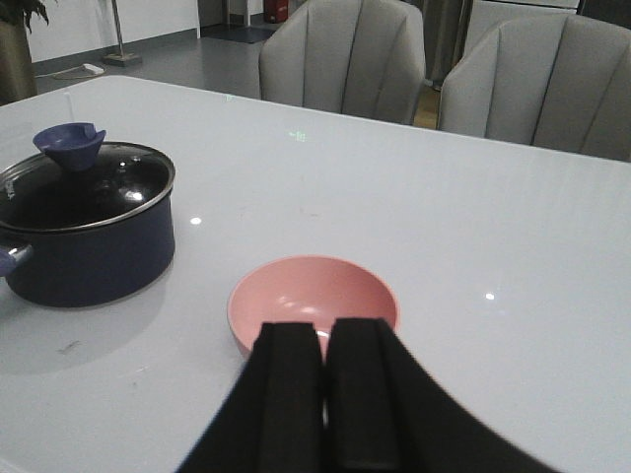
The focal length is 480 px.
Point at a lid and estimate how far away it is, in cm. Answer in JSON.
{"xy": [44, 197], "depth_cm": 43.3}
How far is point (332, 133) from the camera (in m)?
0.870
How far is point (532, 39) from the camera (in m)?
1.188
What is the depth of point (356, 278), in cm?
44.0
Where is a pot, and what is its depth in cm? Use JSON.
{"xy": [86, 236], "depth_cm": 40.5}
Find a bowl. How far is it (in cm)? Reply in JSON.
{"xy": [316, 290], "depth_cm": 44.2}
